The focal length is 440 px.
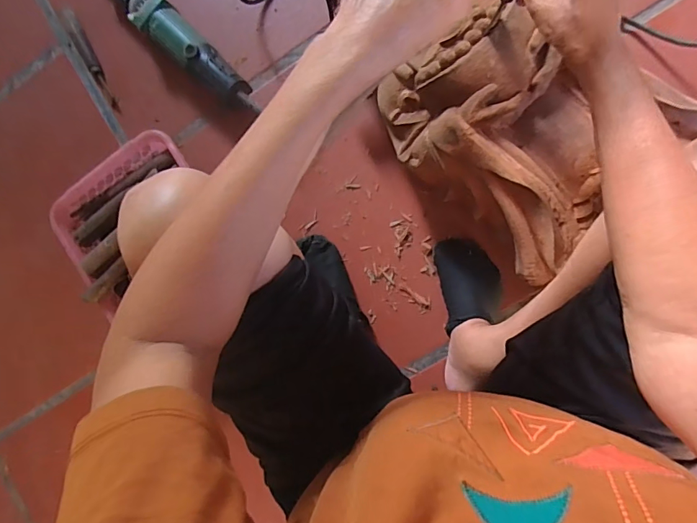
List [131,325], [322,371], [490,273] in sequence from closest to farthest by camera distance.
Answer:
[131,325] < [322,371] < [490,273]

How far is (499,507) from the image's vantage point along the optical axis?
279mm

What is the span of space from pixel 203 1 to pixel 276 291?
0.617 metres

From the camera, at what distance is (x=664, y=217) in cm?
29.9

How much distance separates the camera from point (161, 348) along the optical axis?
25.7 cm

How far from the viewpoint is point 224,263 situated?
0.275 metres

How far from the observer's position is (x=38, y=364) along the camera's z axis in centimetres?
81.9

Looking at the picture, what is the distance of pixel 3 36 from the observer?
88.3cm

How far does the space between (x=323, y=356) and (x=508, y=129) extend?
35.8 cm

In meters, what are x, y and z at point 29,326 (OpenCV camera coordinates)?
(-0.618, 0.126, 0.815)

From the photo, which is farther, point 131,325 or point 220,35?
point 220,35

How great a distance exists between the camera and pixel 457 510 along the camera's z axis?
26.9cm

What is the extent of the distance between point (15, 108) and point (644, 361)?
99.3 centimetres

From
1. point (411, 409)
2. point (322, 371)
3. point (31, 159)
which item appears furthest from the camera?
point (31, 159)

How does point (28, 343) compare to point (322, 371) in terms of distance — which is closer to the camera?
point (322, 371)

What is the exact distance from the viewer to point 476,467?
0.989 ft

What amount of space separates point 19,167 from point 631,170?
95.0 centimetres

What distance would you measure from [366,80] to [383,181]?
1.394 feet

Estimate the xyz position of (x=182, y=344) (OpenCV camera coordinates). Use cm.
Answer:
(-10.3, 5.2, 26.6)

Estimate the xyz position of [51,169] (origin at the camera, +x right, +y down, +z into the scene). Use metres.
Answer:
(-0.575, -0.177, 0.823)

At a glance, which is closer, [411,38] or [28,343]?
[411,38]

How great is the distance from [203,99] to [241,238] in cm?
56.0

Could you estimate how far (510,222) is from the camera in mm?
542
